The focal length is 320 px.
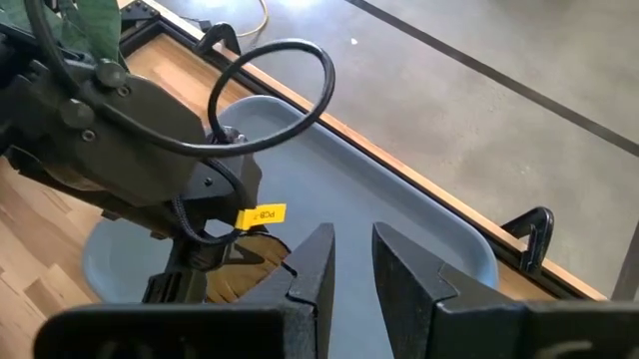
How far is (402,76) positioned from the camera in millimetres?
1701

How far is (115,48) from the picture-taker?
36.8cm

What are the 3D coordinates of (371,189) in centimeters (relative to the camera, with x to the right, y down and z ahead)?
(6.6, 1.3, 46.8)

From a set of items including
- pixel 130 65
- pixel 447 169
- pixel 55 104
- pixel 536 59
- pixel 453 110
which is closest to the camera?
pixel 55 104

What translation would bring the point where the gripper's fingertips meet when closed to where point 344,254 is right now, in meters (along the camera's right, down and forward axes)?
(0.015, 0.080, 0.321)

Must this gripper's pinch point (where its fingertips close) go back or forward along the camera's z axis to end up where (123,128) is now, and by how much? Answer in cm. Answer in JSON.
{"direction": "forward", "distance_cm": 4.5}

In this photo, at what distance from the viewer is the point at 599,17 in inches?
77.22

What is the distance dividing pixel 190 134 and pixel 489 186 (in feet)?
4.86

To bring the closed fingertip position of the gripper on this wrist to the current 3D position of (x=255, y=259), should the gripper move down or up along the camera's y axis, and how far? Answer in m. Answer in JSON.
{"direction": "down", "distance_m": 0.060}

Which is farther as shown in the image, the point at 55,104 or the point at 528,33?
the point at 528,33

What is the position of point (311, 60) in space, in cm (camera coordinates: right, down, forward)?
(-8.1, -65.7, 176.1)

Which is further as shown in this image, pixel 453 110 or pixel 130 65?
pixel 453 110

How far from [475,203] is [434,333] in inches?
57.86

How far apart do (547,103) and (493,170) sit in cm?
54.6

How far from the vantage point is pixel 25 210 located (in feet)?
1.46

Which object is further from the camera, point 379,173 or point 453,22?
point 453,22

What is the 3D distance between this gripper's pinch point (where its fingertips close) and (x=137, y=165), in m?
0.12

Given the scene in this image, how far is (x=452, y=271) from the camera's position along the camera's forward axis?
71 millimetres

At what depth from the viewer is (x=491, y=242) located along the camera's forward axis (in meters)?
0.43

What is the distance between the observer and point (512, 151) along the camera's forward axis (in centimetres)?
151.2

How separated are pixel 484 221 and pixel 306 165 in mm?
265

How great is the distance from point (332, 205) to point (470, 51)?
68.35 inches

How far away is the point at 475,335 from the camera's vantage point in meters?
0.05

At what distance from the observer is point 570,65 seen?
1.78m

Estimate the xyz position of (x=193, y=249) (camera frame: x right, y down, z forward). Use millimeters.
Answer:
(-105, 54, 254)

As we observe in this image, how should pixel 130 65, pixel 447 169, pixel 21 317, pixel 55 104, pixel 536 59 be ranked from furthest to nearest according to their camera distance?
pixel 536 59, pixel 447 169, pixel 130 65, pixel 21 317, pixel 55 104

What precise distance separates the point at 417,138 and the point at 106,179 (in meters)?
1.50
